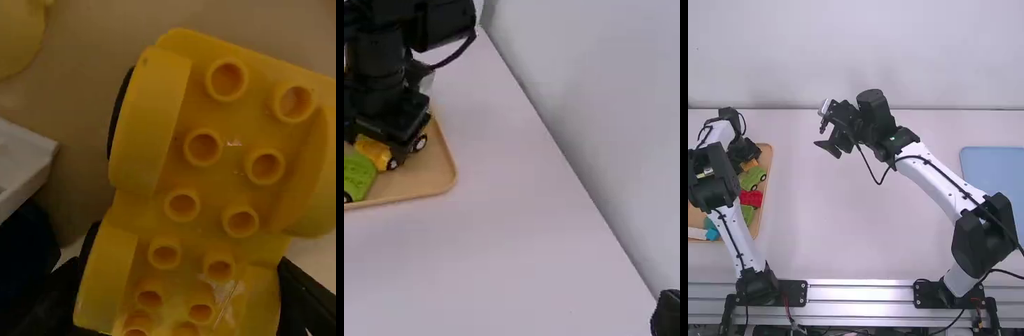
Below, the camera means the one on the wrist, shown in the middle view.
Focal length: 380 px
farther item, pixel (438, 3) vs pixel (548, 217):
pixel (548, 217)
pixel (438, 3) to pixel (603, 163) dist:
32.5 cm
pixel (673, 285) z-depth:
47.3 cm
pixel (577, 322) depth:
41.7 cm
